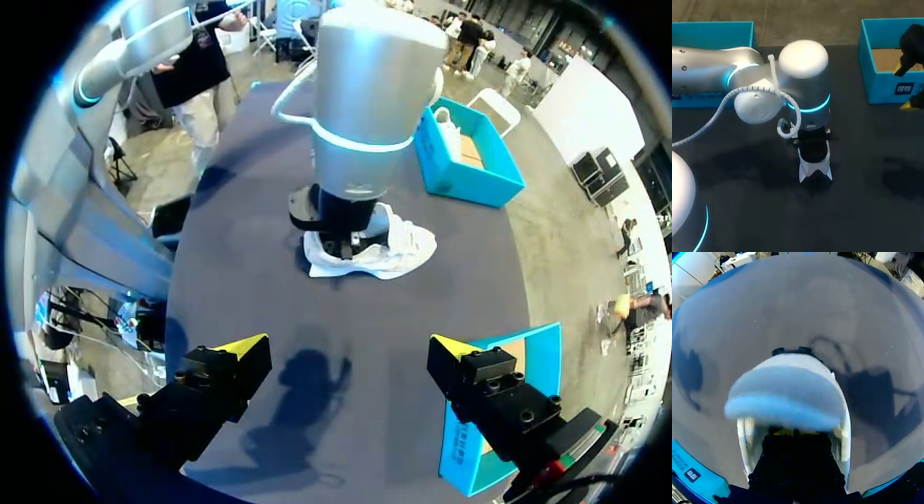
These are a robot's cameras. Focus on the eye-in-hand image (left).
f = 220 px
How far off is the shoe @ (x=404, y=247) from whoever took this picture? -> About 16.4 inches.
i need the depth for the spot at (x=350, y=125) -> About 6.0 inches.
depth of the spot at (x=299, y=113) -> About 24.7 inches.
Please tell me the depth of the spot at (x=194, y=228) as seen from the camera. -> About 17.4 inches.
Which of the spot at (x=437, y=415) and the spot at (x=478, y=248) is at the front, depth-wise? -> The spot at (x=437, y=415).
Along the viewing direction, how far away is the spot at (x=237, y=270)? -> About 16.9 inches.
